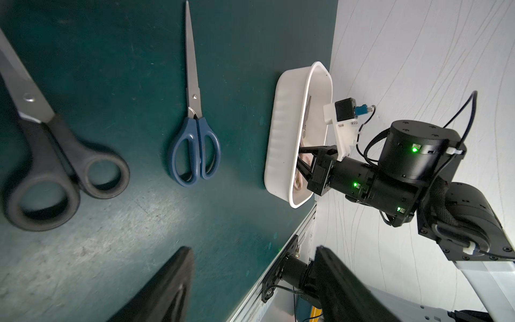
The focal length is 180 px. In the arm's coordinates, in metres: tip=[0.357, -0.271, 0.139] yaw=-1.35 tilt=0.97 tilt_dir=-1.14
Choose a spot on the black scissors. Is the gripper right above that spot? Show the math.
Black scissors: at (51, 123)
Spot straight below the gripper: (140, 190)
Offset right in the image ≈ -0.043 m
Offset up in the image ≈ 0.062 m
Image right, in the arm's axes = (cos(yaw), sin(yaw)) = (cos(-1.35), sin(-1.35)) = (0.219, -0.976)
Image up, in the arm's axes = (-sin(yaw), cos(yaw)) = (0.976, 0.219)
Move = offset right × image right + offset up × image up = -0.043 × (0.219, -0.976) + 0.062 × (0.976, 0.219) = (0.051, 0.056) m
Target = tip + move = (0.357, -0.271) + (0.051, 0.056) = (0.408, -0.215) m
Length of the move = √(0.051² + 0.056²) = 0.076 m
Lined up (within 0.02 m)? 0.076 ≥ 0.02, so no
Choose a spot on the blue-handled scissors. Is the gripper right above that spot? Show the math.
Blue-handled scissors: at (195, 129)
Spot straight below the gripper: (140, 190)
Offset right in the image ≈ 0.058 m
Offset up in the image ≈ 0.047 m
Image right, in the arm's axes = (cos(yaw), sin(yaw)) = (cos(-1.35), sin(-1.35)) = (0.219, -0.976)
Image up, in the arm's axes = (-sin(yaw), cos(yaw)) = (0.976, 0.219)
Move = offset right × image right + offset up × image up = 0.058 × (0.219, -0.976) + 0.047 × (0.976, 0.219) = (0.059, -0.046) m
Target = tip + move = (0.357, -0.271) + (0.059, -0.046) = (0.416, -0.317) m
Length of the move = √(0.059² + (-0.046)²) = 0.075 m
Lined up (within 0.02 m)? 0.075 ≥ 0.02, so no
